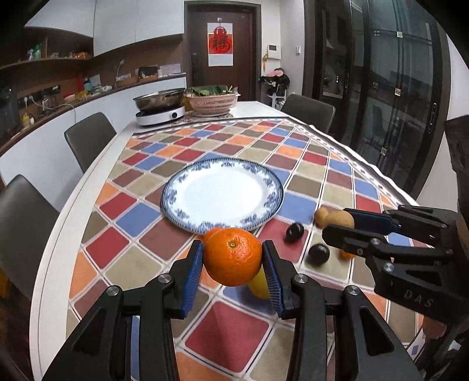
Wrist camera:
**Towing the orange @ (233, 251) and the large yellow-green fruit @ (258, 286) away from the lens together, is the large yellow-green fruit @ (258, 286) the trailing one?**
no

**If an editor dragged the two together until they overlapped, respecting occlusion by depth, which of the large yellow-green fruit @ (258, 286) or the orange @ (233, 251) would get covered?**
the large yellow-green fruit

